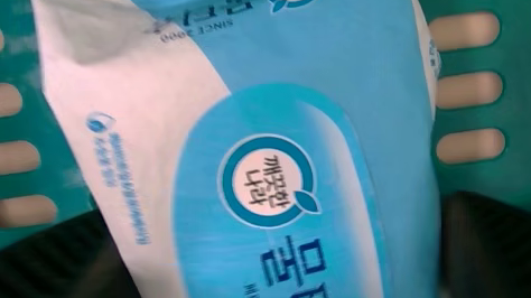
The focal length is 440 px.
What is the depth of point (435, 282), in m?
0.110
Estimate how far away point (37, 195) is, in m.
0.138
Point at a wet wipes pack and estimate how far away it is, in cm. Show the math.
Pixel: (243, 111)
Opposite edges: (98, 203), (429, 154)
Apparent span = sqrt((429 - 98)^2 + (203 - 154)^2) = 335 px
True span: about 7.2 cm
Depth = focal length * true span / apparent span = 440 * 7.2 / 335 = 9.5 cm
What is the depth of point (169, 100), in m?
0.087
